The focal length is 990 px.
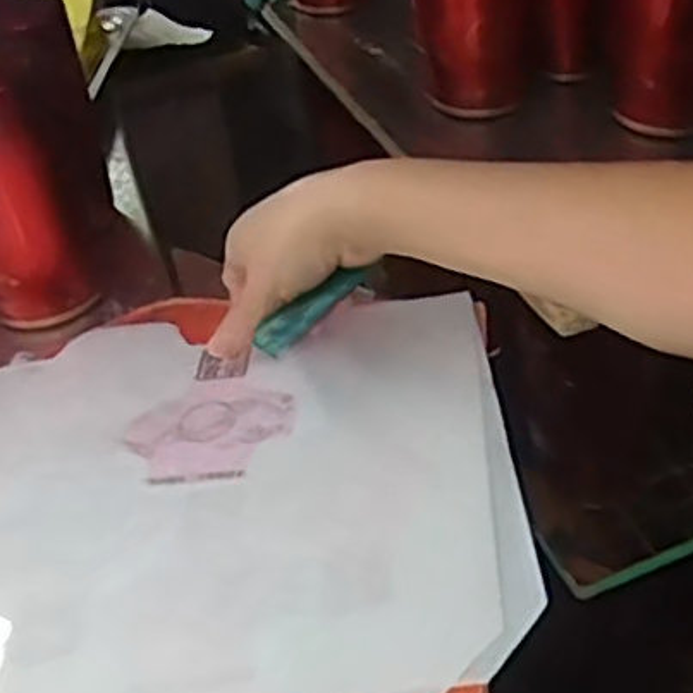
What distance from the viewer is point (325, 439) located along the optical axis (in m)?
0.513

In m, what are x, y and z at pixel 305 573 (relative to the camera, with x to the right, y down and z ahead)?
(-0.017, 0.097, 0.450)

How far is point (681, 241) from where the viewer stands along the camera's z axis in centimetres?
38.2

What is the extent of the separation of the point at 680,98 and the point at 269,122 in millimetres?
1267

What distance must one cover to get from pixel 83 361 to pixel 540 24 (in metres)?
0.379

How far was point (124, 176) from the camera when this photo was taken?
30.92 inches

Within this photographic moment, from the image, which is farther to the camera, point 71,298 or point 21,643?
point 71,298

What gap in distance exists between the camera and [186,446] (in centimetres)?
52.7

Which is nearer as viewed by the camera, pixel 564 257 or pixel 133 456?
pixel 564 257

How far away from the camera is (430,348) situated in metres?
0.557

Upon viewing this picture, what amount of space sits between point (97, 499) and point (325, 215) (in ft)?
0.578

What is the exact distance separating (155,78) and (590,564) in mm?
1283

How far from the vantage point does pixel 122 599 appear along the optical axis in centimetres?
45.3

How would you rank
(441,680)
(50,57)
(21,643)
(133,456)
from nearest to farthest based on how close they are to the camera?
(441,680), (21,643), (133,456), (50,57)

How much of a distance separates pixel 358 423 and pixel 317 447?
0.026m

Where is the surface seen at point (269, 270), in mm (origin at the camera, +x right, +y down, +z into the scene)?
(-39, -40, 510)

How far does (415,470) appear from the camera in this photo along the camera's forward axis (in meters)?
0.490

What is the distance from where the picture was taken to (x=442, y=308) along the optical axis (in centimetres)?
58.5

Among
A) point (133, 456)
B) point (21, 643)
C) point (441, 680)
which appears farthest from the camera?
point (133, 456)

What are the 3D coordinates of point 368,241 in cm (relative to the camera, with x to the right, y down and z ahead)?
(1.1, -5.2, 48.9)

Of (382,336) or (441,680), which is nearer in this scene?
(441,680)

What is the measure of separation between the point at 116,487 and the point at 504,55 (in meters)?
0.376

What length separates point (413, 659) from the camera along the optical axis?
0.410 meters
